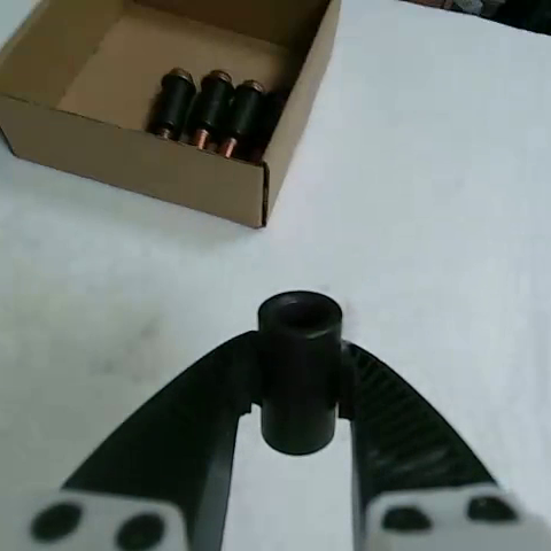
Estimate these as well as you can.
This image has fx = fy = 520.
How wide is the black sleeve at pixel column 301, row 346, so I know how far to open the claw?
Close to 0.021 metres.
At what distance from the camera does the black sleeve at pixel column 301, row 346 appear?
Roughly 0.123 metres from the viewpoint.
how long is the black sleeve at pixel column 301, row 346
About 0.044 metres.
